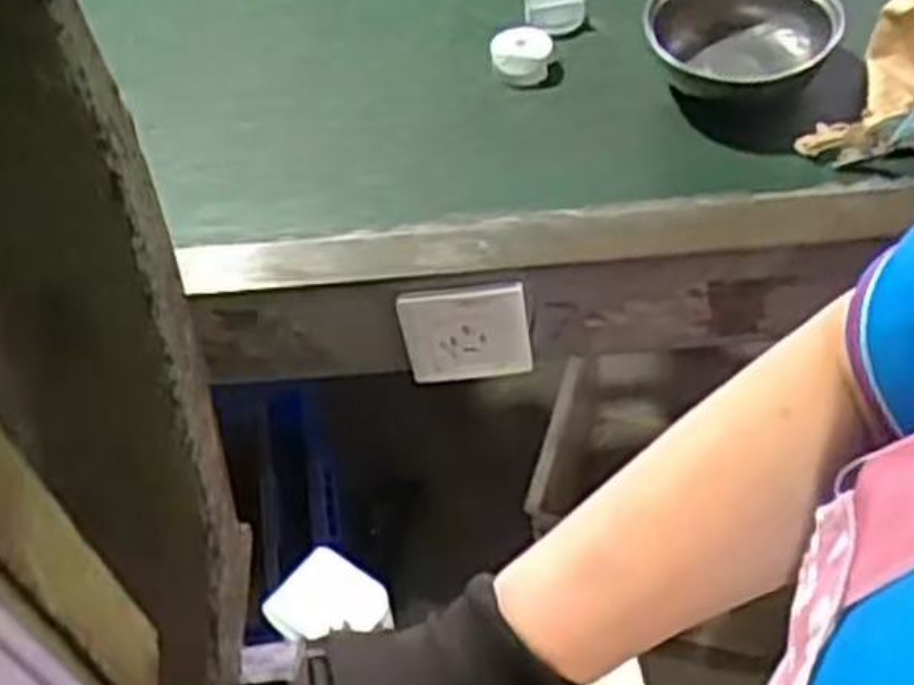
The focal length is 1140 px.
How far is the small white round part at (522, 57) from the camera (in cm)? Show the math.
Opposite edges: (490, 57), (554, 57)
True span ≈ 5.1 cm
Apparent span = 554 − 490 = 64 px
Distance = focal length × true span / apparent span = 1140 × 5.1 / 64 = 90.8 cm
